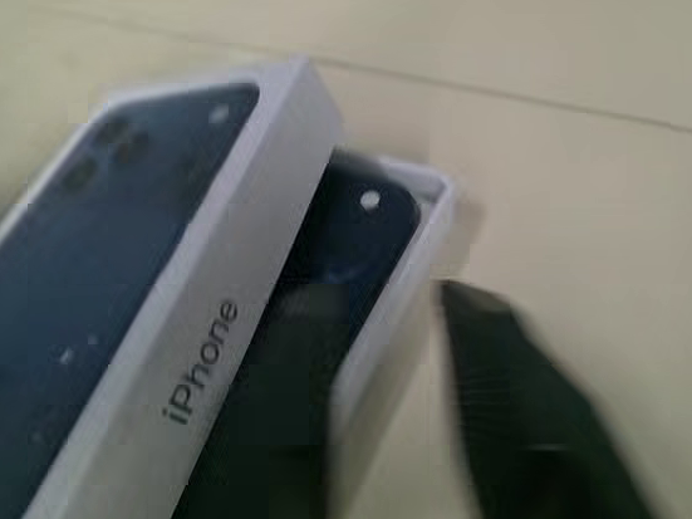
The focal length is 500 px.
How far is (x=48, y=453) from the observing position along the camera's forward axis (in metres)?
0.089

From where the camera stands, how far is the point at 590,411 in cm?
6.6

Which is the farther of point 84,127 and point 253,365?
point 84,127

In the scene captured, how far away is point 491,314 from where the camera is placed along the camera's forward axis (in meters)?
0.079

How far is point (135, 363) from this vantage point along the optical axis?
89mm

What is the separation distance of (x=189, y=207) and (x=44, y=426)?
0.053 metres

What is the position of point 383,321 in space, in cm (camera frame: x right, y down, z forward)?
(1.0, 1.6, 12.8)

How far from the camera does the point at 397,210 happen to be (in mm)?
143

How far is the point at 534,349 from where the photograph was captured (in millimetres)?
73

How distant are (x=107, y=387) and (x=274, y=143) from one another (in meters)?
0.066

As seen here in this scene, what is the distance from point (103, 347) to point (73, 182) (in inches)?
3.22

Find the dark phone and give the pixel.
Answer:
(352, 228)

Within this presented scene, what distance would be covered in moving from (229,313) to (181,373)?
0.057ft

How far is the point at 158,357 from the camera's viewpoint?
3.62 inches

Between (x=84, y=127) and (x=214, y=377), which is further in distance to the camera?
(x=84, y=127)

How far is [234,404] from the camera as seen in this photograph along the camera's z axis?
0.062 metres

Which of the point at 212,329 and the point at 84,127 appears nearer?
the point at 212,329

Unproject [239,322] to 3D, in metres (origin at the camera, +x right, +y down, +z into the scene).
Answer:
(-0.024, 0.014, 0.110)

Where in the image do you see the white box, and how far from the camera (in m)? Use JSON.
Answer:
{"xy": [435, 202], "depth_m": 0.152}
